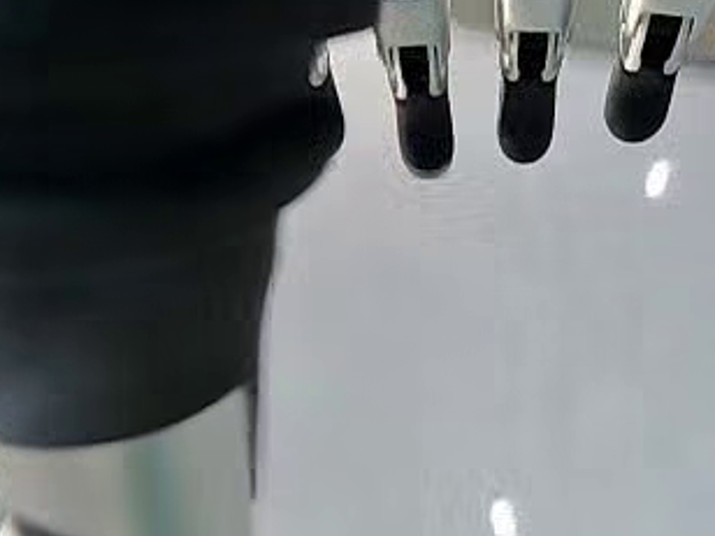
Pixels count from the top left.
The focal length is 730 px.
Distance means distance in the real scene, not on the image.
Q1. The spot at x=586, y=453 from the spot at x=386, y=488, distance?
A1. Approximately 21.1 cm.

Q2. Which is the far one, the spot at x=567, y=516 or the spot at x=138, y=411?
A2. The spot at x=567, y=516.

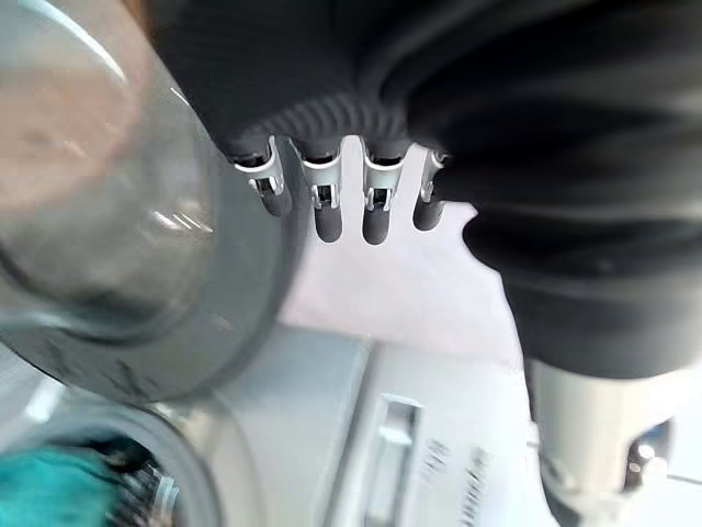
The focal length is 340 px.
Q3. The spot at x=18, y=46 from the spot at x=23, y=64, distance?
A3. Approximately 1.0 cm.

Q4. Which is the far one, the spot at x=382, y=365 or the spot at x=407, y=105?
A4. The spot at x=382, y=365.

